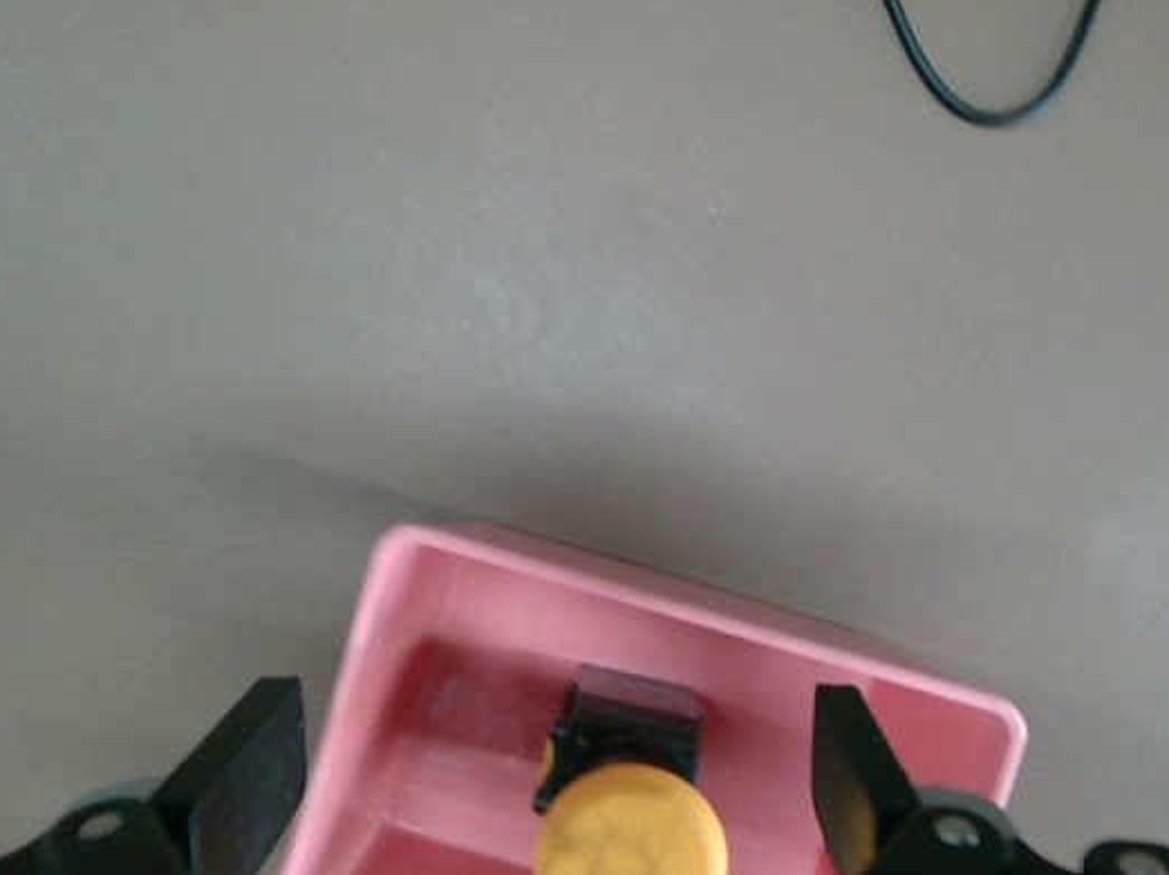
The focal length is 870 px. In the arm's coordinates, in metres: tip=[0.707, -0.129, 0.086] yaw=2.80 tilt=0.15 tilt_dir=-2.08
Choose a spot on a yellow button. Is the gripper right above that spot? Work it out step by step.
Yellow button: pixel (630, 840)
Spot straight below the gripper: (576, 607)
Gap right in the image ≈ 0.012 m
Gap up in the image ≈ -0.030 m
Image right, in the arm's axes = (cos(yaw), sin(yaw)) = (cos(2.80), sin(2.80)) = (-0.942, 0.335)
Image up, in the arm's axes = (-sin(yaw), cos(yaw)) = (-0.335, -0.942)
Move = gap right × image right + gap up × image up = 0.012 × (-0.942, 0.335) + (-0.030) × (-0.335, -0.942) = (-0.001, 0.032) m
Target = tip + move = (0.707, -0.129) + (-0.001, 0.032) = (0.706, -0.097) m
Distance to move = √((-0.001)² + 0.032²) = 0.032 m
Lined up (within 0.02 m)? 0.032 ≥ 0.02, so no
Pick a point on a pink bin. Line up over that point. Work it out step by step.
Pink bin: pixel (480, 616)
Spot straight below the gripper: (576, 607)
Gap right in the image ≈ -0.028 m
Gap up in the image ≈ -0.002 m
Image right, in the arm's axes = (cos(yaw), sin(yaw)) = (cos(2.80), sin(2.80)) = (-0.942, 0.335)
Image up, in the arm's axes = (-sin(yaw), cos(yaw)) = (-0.335, -0.942)
Move = gap right × image right + gap up × image up = -0.028 × (-0.942, 0.335) + (-0.002) × (-0.335, -0.942) = (0.027, -0.007) m
Target = tip + move = (0.707, -0.129) + (0.027, -0.007) = (0.734, -0.136) m
Distance to move = √(0.027² + (-0.007)²) = 0.028 m
Lined up already (within 0.02 m)? 0.028 ≥ 0.02, so no
